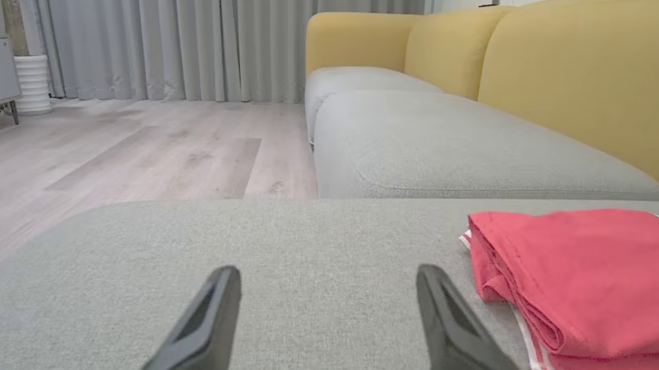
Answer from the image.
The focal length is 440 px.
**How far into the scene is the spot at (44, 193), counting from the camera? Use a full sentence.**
Judging by eye, the spot at (44, 193) is 1.56 meters from the camera.

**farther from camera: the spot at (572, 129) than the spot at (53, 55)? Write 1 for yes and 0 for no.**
0

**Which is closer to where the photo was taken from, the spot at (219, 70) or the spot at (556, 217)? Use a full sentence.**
Of the spot at (219, 70) and the spot at (556, 217), the camera is closer to the spot at (556, 217).

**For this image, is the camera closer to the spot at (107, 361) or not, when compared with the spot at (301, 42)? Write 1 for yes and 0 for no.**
1

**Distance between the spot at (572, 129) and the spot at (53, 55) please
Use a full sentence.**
The distance from the spot at (572, 129) to the spot at (53, 55) is 3.83 meters.

